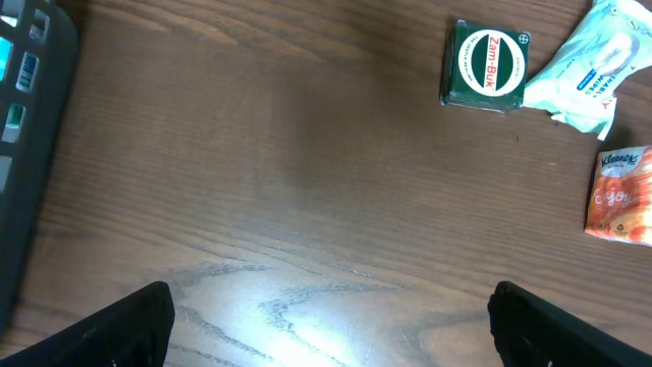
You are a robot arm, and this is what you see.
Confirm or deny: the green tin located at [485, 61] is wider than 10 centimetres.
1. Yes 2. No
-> 2
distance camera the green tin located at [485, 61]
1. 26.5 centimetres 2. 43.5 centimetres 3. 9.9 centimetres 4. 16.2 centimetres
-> 1
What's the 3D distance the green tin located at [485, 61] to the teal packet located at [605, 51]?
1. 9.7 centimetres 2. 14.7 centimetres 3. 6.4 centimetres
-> 1
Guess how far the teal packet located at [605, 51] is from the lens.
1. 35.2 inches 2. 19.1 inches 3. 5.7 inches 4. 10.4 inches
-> 4
